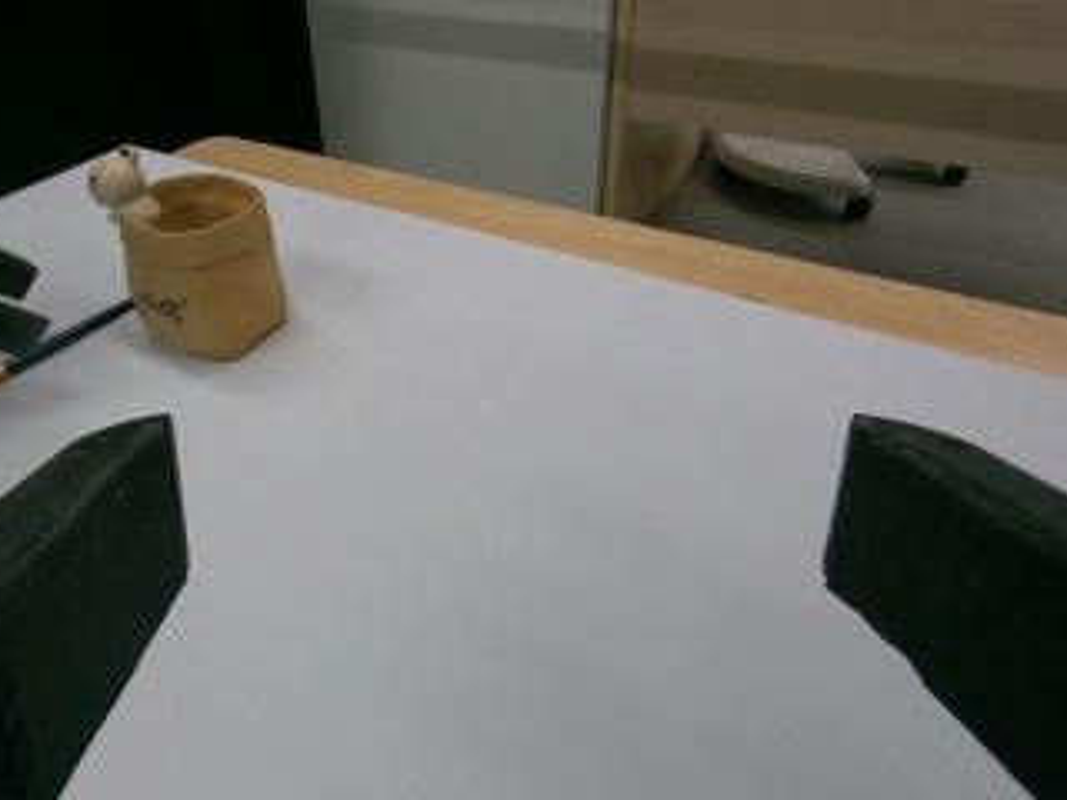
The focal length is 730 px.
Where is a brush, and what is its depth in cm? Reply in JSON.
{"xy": [15, 368], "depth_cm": 39.3}
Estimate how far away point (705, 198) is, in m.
1.882
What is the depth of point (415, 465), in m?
0.317
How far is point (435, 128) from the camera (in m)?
1.606
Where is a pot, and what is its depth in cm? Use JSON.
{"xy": [208, 265], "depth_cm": 35.4}
